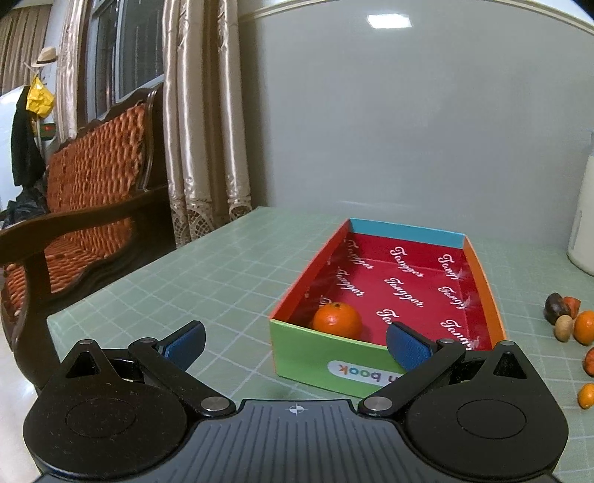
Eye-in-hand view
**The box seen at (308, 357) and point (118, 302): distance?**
Approx. 260 mm

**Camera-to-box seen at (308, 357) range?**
Approx. 179 mm

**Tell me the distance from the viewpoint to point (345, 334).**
Approx. 211 mm

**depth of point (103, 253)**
Approx. 839 mm

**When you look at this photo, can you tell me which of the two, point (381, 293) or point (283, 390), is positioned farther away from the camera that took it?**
Point (381, 293)

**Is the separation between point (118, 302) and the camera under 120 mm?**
No

